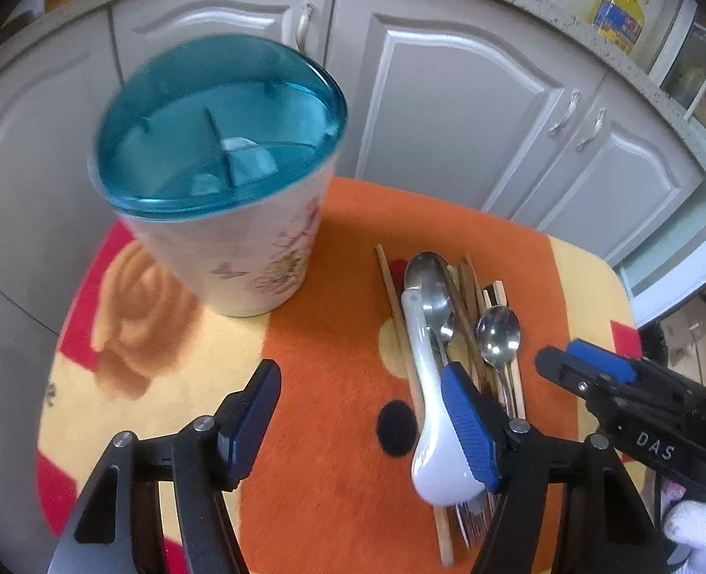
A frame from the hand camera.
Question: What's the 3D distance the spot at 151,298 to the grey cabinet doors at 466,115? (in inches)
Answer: around 20.1 inches

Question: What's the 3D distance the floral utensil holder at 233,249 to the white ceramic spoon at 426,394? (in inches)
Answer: around 5.3 inches

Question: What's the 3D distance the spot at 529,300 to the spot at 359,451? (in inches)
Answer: around 7.5 inches

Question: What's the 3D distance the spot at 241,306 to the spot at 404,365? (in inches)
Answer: around 4.3 inches

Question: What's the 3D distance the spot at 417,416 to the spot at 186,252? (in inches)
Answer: around 6.2 inches

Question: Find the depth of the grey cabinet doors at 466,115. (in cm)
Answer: around 41.9 centimetres

